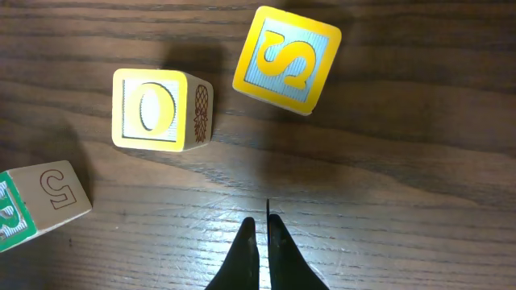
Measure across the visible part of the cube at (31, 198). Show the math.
Real span ~ 3.0 cm
Endpoints: (19, 168), (46, 231)
Span in pixels = sqrt((46 - 19)**2 + (231 - 168)**2) = 69 px
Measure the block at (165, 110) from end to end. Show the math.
Real span ~ 3.9 cm
Endpoints: (113, 108), (212, 112)
Span in pixels = sqrt((212 - 113)**2 + (112 - 108)**2) = 99 px
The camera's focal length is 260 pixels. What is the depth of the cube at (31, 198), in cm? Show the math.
Distance from the camera = focal length * real span / span in pixels = 260 * 3.0 / 69 = 11.3 cm
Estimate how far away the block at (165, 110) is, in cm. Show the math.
Distance from the camera = focal length * real span / span in pixels = 260 * 3.9 / 99 = 10.2 cm
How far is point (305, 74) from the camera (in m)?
0.09
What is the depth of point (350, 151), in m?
0.12
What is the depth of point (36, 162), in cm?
14.2
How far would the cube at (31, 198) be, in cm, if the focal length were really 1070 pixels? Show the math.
Distance from the camera = focal length * real span / span in pixels = 1070 * 3.0 / 69 = 46.5 cm
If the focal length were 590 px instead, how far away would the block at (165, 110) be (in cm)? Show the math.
Distance from the camera = focal length * real span / span in pixels = 590 * 3.9 / 99 = 23.2 cm
